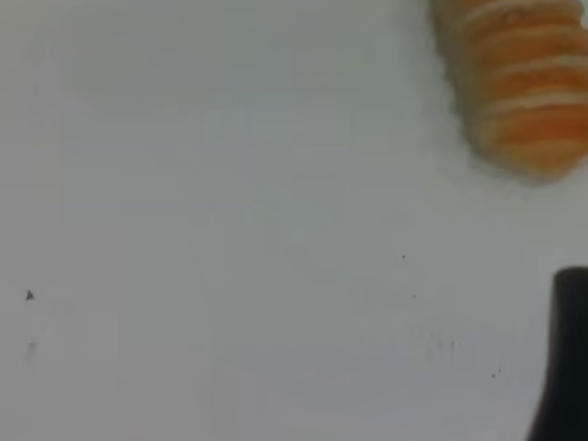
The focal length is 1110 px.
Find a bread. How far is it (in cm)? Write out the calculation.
Pixel: (514, 19)
Edge pixels: (437, 46), (580, 3)
Size in pixels = √((580 − 437)² + (46 − 3)²) = 149 px
Real size ≈ 6.8 cm
Depth = focal length × real size ÷ size in pixels = 1110 × 6.8 ÷ 149 = 50.7 cm
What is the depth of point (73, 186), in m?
0.467
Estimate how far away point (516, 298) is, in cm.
46.5
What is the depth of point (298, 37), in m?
0.502
